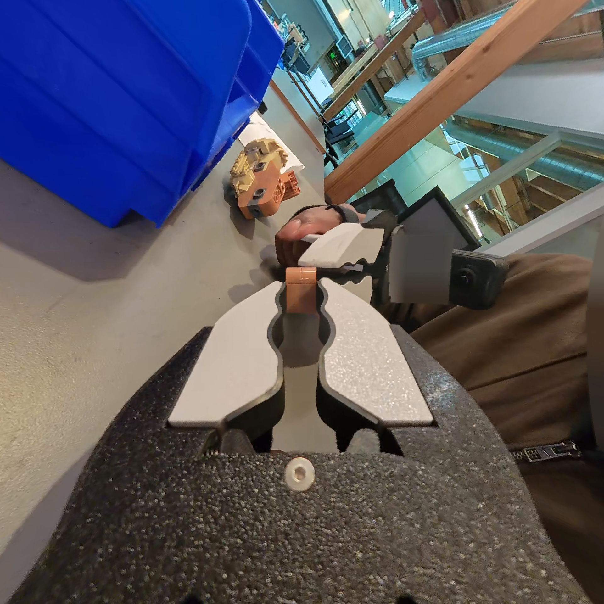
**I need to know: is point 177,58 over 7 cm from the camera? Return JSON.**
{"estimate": true}

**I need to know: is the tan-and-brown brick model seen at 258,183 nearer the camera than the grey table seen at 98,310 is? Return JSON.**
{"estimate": false}

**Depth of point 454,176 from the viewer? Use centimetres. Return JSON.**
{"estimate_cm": 324.1}

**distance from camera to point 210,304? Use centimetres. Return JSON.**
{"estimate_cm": 18.1}

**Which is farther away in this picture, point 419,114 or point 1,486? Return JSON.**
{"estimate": "point 419,114"}

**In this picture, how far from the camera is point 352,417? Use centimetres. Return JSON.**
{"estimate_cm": 6.6}

